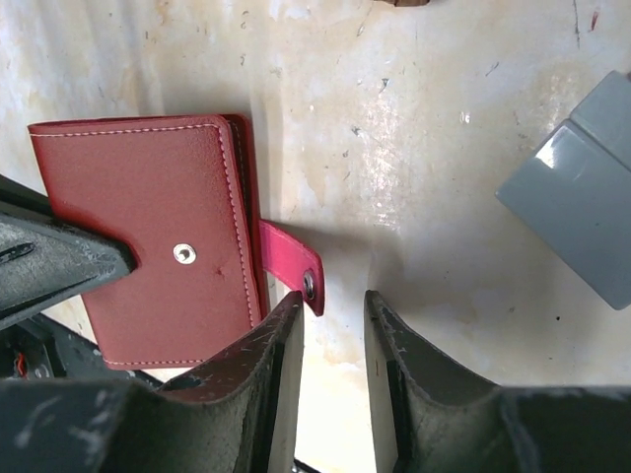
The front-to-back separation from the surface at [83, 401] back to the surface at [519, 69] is 6.7 centimeters.
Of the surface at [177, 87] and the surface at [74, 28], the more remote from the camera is the surface at [74, 28].
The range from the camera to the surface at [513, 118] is 10.5 centimeters.
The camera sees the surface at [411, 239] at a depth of 13.3 centimeters.
